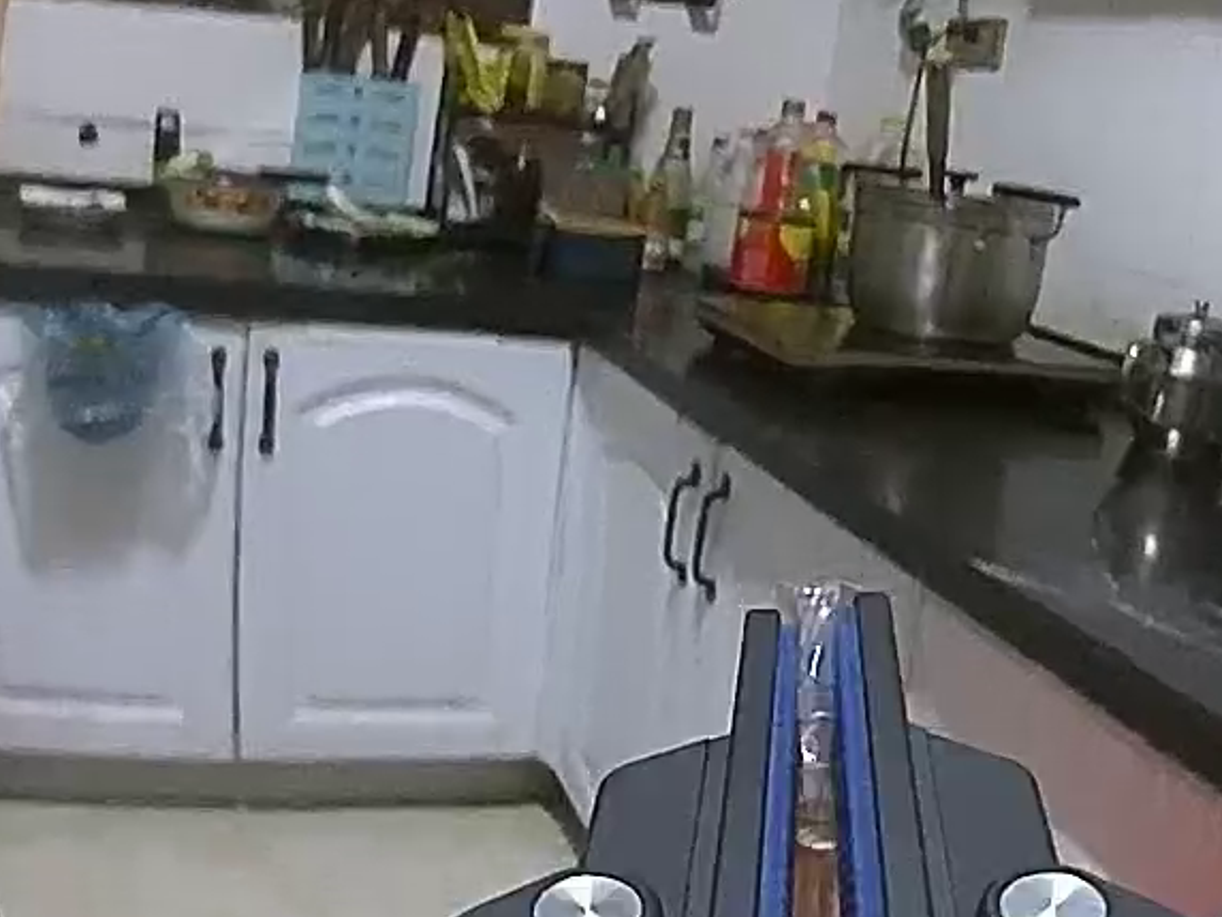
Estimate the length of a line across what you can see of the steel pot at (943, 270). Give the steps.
Actual size ≈ 20.7 cm
Edge pixels: (851, 256), (1043, 270)
Size in the image = √((1043 − 851)² + (270 − 256)²) = 193 px
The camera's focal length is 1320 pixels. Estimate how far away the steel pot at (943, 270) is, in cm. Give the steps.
Depth = focal length × actual size ÷ size in the image = 1320 × 20.7 ÷ 193 = 141.6 cm
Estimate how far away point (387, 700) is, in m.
1.636
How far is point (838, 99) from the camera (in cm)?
222.3
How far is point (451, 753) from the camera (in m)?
1.680
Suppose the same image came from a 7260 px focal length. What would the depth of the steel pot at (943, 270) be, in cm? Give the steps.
Depth = focal length × actual size ÷ size in the image = 7260 × 20.7 ÷ 193 = 778.7 cm
